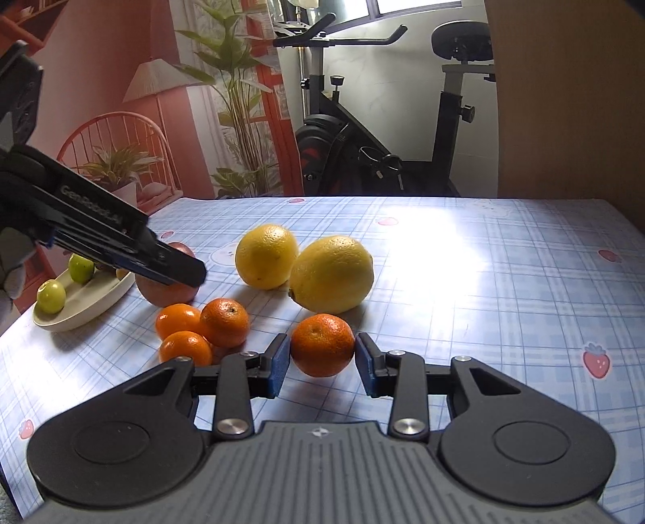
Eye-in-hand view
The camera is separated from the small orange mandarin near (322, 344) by 13.1cm.
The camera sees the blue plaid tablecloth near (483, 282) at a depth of 22.8cm.
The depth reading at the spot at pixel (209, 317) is 20.4cm.
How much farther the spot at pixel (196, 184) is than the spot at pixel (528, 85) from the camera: 63.4cm.
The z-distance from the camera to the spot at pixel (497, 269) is 23.8cm.
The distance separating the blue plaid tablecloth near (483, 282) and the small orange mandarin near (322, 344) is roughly 17.1cm.
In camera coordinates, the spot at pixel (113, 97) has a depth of 67.7cm.
